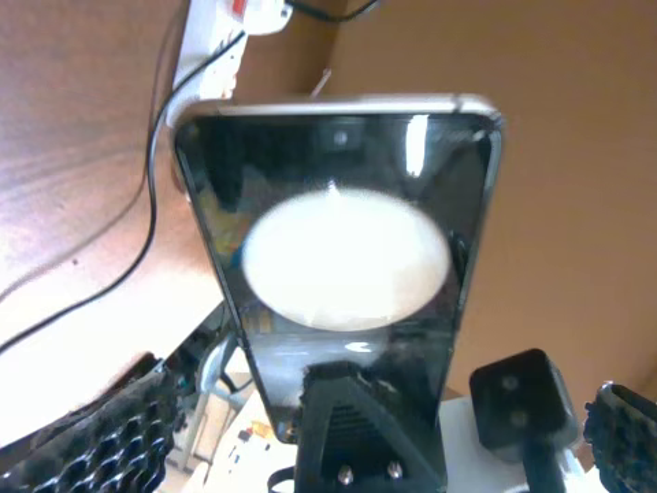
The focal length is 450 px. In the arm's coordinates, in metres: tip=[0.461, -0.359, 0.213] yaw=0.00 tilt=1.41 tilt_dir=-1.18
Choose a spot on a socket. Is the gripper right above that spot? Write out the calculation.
Socket: at (208, 51)
Where the gripper would land: left of the image
Offset right in the image: about 0.107 m
Offset up in the image: about -0.252 m
Image right, in the arm's axes = (cos(yaw), sin(yaw)) = (cos(0.00), sin(0.00)) = (1.000, 0.000)
Image up, in the arm's axes = (-sin(yaw), cos(yaw)) = (0.000, 1.000)
Move = offset right * image right + offset up * image up = 0.107 * (1.000, 0.000) + (-0.252) * (0.000, 1.000) = (0.107, -0.252) m
Target = tip + move = (0.461, -0.359) + (0.107, -0.252) = (0.568, -0.611) m
Length of the move = sqrt(0.107^2 + (-0.252)^2) = 0.274 m
Lined up (within 0.02 m)? 0.274 >= 0.02, so no
